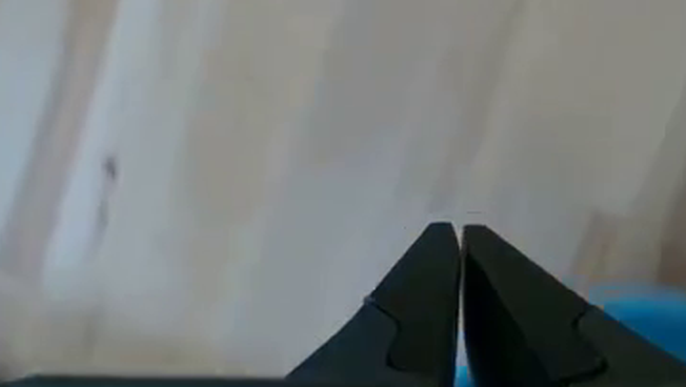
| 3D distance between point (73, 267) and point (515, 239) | 19.3 centimetres |
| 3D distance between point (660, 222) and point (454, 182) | 8.0 centimetres |
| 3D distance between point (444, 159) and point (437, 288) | 16.6 centimetres |
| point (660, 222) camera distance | 22.3 centimetres |
